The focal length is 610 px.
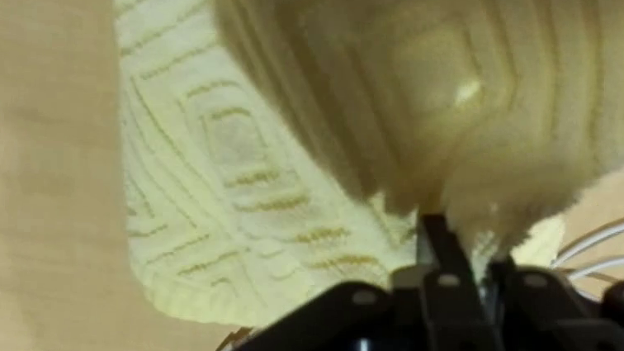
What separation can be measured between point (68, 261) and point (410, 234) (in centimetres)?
17.8

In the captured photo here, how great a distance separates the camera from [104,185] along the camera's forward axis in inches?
10.23

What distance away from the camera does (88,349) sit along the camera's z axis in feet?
0.99

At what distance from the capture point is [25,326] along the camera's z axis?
299 millimetres

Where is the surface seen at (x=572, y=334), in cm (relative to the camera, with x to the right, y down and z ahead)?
(4.4, 2.7, 9.8)

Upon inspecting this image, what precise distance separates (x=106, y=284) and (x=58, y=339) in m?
0.05

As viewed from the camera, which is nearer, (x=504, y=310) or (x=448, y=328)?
(x=448, y=328)

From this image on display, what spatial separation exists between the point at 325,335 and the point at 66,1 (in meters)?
0.17

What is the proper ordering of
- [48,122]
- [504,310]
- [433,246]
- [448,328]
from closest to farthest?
[448,328], [504,310], [433,246], [48,122]

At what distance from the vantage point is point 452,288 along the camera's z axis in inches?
4.89

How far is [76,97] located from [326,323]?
0.17 m

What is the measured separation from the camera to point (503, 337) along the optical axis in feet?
0.41

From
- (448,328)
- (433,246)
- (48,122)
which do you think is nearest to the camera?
(448,328)

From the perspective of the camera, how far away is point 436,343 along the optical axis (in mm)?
97

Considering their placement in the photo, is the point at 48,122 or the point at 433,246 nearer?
the point at 433,246

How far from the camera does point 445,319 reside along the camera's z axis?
0.11m

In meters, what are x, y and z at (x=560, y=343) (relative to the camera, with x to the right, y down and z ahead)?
(0.041, 0.028, 0.097)

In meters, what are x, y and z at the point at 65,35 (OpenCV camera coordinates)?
(-0.091, -0.052, 0.233)

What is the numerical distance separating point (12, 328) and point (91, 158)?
0.11 metres

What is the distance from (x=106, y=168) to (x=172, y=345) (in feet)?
0.32

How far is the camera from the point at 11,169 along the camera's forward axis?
0.854 ft

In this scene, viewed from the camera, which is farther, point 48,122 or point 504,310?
point 48,122

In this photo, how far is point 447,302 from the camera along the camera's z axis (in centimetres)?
11.7
